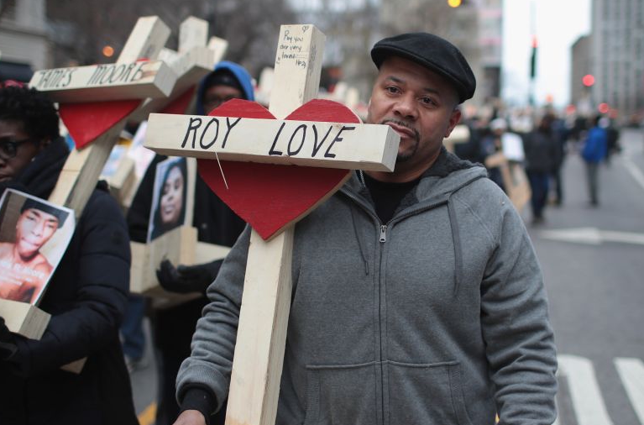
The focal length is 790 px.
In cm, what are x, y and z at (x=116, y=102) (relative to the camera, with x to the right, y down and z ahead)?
(-71, -38, 277)

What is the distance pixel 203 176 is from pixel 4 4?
6.95 meters

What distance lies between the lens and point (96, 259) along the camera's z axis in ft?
8.74

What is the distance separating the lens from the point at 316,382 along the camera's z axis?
82.4 inches

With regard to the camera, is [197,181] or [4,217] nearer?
[4,217]

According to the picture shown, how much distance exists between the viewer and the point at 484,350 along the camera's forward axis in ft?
7.06

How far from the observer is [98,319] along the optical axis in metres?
2.59

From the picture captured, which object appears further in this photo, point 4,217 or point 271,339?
point 4,217

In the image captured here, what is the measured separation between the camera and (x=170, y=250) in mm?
3452

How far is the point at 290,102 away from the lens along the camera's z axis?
202 cm

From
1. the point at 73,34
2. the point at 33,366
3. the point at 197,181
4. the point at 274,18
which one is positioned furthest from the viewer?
the point at 274,18

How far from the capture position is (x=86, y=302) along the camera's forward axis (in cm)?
260

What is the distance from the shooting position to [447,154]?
2.26m

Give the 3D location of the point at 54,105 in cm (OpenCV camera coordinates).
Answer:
(-101, -41, 305)

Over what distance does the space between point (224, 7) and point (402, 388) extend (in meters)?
42.0

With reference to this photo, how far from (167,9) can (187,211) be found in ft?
114

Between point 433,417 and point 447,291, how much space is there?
0.33 meters

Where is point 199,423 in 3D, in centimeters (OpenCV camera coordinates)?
(-29, 51, 191)

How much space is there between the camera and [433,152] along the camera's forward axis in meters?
2.22

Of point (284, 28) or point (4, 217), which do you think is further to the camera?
point (4, 217)

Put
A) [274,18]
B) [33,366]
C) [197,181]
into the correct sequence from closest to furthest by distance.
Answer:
[33,366] < [197,181] < [274,18]

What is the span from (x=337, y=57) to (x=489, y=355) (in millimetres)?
60901

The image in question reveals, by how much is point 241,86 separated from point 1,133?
1439mm
